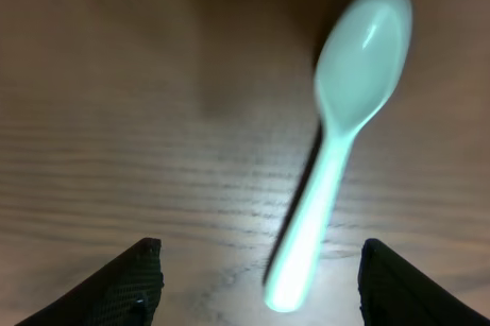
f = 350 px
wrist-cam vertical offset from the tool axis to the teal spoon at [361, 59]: Up: 4 cm
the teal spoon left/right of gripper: Right
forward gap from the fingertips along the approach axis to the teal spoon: 6 cm
